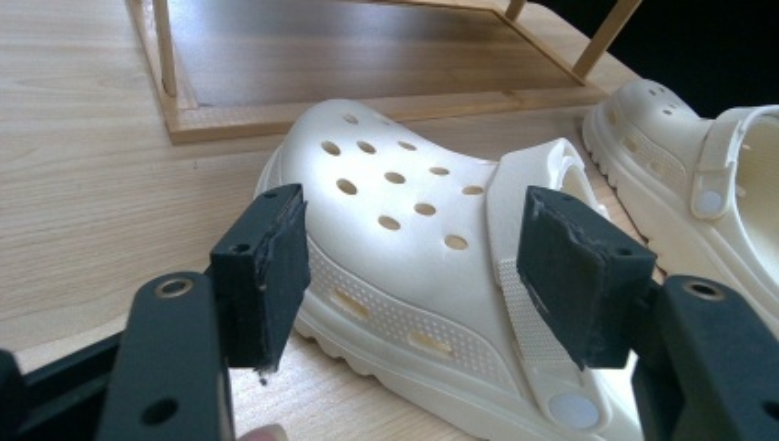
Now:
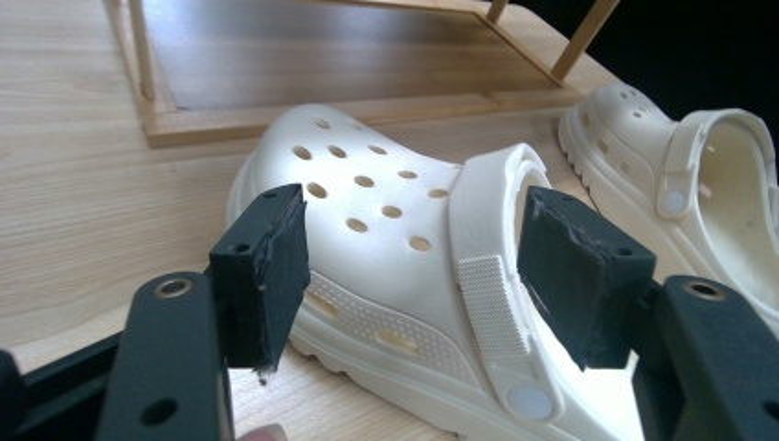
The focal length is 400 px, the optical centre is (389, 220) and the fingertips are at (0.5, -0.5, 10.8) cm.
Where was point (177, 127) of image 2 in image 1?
[199, 124]
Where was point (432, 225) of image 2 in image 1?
[469, 222]
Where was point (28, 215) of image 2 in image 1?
[53, 212]
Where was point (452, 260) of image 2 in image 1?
[492, 259]
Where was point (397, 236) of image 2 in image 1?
[432, 234]
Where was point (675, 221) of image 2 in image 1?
[710, 221]
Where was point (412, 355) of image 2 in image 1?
[446, 359]
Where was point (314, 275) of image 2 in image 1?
[344, 275]
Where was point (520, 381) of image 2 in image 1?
[564, 388]
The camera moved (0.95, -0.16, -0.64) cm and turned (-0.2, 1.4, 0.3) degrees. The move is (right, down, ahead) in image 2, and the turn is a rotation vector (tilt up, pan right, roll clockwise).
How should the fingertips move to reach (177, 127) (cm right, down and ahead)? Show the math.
Match in image 1: (199, 124)
Lens distortion: small
Without the rotation = (199, 124) rotated by (0.2, -1.4, -0.3) degrees = (186, 122)
Disparity in x = 186 - 177 = 9 px, too small to triangulate
Depth ≈ 24.5 cm
Right of the camera ≈ -13.1 cm
Down from the camera ≈ -5.8 cm
From the fingertips = (right, down, depth) - fingertips = (-13.1, -5.8, 24.5) - (0.5, -0.5, 10.8) = (-13.6, -5.3, 13.7) cm
Between the fingers? no
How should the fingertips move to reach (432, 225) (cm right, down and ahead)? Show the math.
Match in image 1: (469, 222)
Lens distortion: small
Without the rotation = (469, 222) rotated by (0.2, -1.4, -0.3) degrees = (459, 220)
Disparity in x = 459 - 432 = 27 px
Pixels from centre = 459 - 389 = 70 px
Depth = (focal length · move right - pixels from centre · move ahead) / disparity = (400 · 0.95 - 70 · (-0.64)) / 27 = (380 - (-44.8)) / 27 = 424.8 / 27 = 15.7 cm
Right of the camera = (x - centre x) · depth / focal length = (432 - 389) · 15.7 / 400 = 1.7 cm
Down from the camera = (y - centre y) · depth / focal length = (225 - 220) · 15.7 / 400 = 0.2 cm
From the fingertips = (right, down, depth) - fingertips = (1.7, 0.2, 15.7) - (0.5, -0.5, 10.8) = (1.2, 0.7, 4.9) cm
Between the fingers? no
